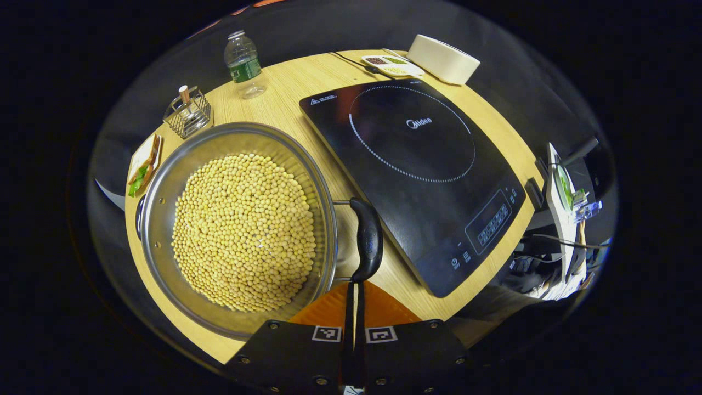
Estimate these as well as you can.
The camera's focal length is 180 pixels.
Q1. Let me check the distance from the point at (450, 274) to the point at (375, 237). Measure in cm.
A1. 9.9 centimetres

Q2. Let me check the distance from the point at (226, 265) to the point at (424, 267). Measure in cm.
A2. 20.8 centimetres

Q3. Let me check the distance from the point at (372, 148) to the point at (479, 254). Measure in cm.
A3. 17.7 centimetres

Q4. Is the point at (372, 148) located more distant from the camera compared to the point at (424, 267)?
A4. Yes

Q5. closer one? the point at (375, 237) / the point at (479, 254)
A5. The point at (375, 237)

Q6. Figure out whether the point at (401, 136) or the point at (450, 274) is nearer the camera.
A6. The point at (450, 274)

Q7. What depth would a depth sensor at the camera report for the point at (226, 265) (cm)?
A7. 14.8 centimetres

